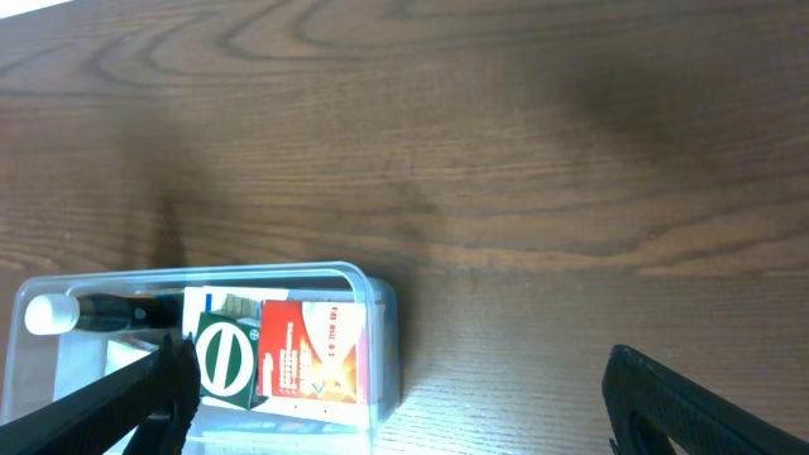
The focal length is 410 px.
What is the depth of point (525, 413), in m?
0.30
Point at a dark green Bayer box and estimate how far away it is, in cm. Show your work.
Position in the image: (225, 335)
Endpoints: (226, 400), (227, 317)
Span in pixels = √((227 − 226)² + (400 − 317)²) = 83 px
True span ≈ 6.3 cm
Depth = focal length × true span ÷ span in pixels = 410 × 6.3 ÷ 83 = 31.1 cm
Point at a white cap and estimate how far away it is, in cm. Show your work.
Position in the image: (52, 311)
Endpoints: (52, 295), (52, 334)
Span in pixels = 334 − 295 = 39 px
True span ≈ 3.0 cm
Depth = focal length × true span ÷ span in pixels = 410 × 3.0 ÷ 39 = 31.5 cm
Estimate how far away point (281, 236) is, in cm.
38.4
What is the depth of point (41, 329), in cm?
30.5
